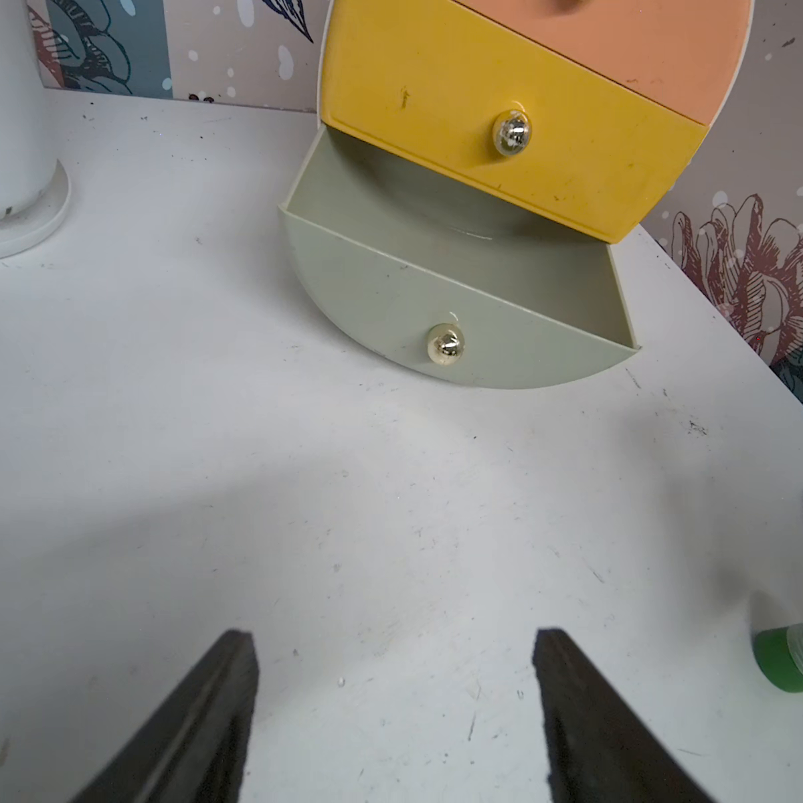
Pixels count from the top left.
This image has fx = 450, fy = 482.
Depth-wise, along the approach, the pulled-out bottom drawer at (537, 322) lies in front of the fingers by 18.4 cm.
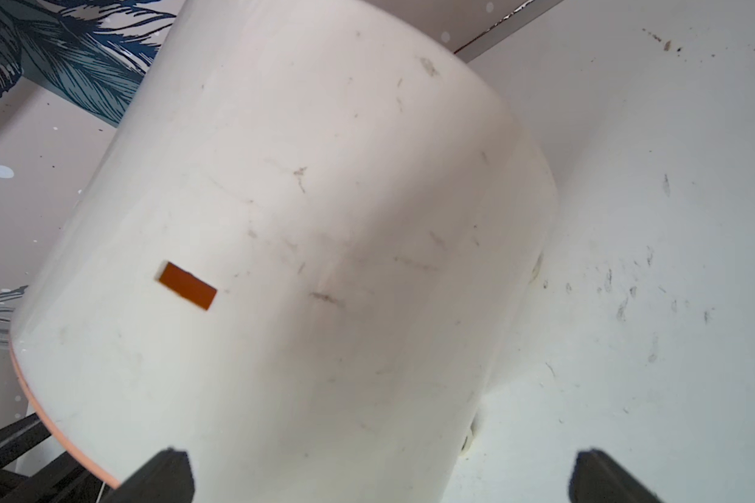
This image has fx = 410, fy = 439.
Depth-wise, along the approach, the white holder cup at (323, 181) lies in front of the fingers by 6.9 cm.
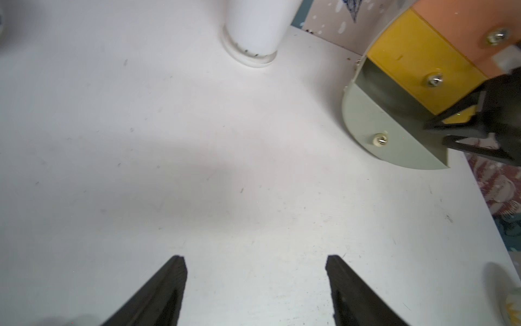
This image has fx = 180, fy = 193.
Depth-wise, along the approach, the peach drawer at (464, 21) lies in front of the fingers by 25.2 cm.
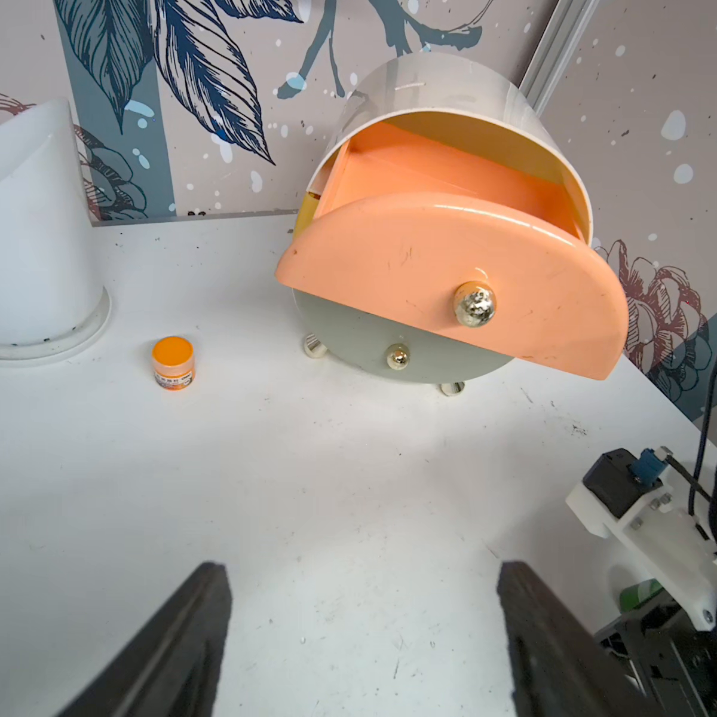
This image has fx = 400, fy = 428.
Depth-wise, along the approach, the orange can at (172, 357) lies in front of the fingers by 24.3 cm.
